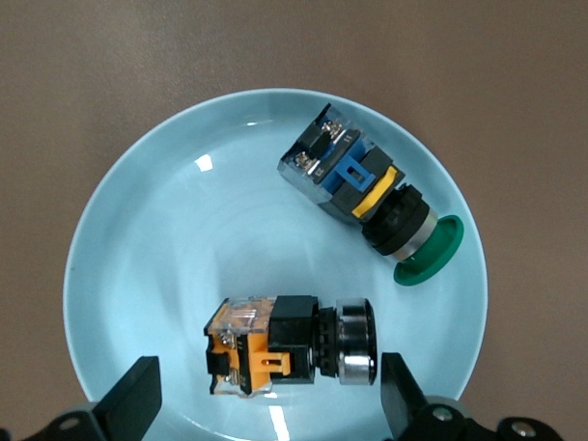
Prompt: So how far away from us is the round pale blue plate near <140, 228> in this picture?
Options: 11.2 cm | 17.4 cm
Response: 17.4 cm

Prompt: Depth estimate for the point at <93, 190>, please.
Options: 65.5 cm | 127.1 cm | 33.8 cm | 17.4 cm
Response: 17.4 cm

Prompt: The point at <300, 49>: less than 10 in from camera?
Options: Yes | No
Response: Yes

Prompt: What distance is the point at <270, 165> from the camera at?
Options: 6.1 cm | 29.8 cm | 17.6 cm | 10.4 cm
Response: 17.6 cm

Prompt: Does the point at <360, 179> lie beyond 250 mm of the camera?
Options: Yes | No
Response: No

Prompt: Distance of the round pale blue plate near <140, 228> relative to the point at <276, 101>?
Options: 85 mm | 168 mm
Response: 85 mm

